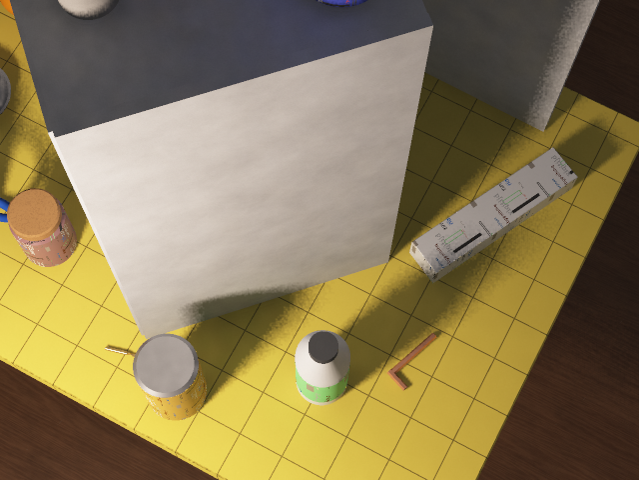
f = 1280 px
(1) Depth to the bottle at (x=321, y=367), please. [m] Leave out the unit.
Solution: 1.28
(2) Can you tell me which is farther away, the hex key at (x=407, y=359) or the spot at (x=584, y=65)?
Solution: spot at (x=584, y=65)
(3) Please report the distance between the lens and the jar at (x=41, y=227). [m] Leave out the unit.
Solution: 1.35
(4) Out of the spot at (x=184, y=251) and the spot at (x=625, y=61), which one is the farther away?
Solution: spot at (x=625, y=61)
(5) Say whether the spot at (x=605, y=228) sits closer to the lens than the spot at (x=492, y=345) does.
Solution: No
(6) What's the camera's distance to the can at (x=170, y=376)? [m] Leave out the unit.
Solution: 1.27
